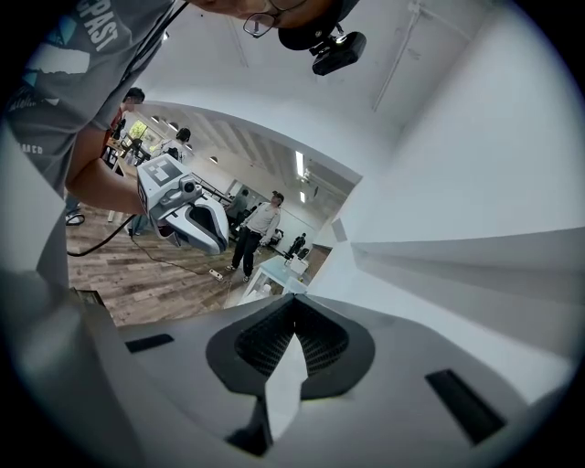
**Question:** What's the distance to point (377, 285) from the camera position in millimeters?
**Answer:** around 678mm

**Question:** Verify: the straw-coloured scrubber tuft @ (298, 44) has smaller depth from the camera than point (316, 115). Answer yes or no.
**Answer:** There isn't a straw-coloured scrubber tuft in this view.

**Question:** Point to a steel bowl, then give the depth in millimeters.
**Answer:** I can't spot any steel bowl.

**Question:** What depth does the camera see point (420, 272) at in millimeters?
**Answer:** around 445mm

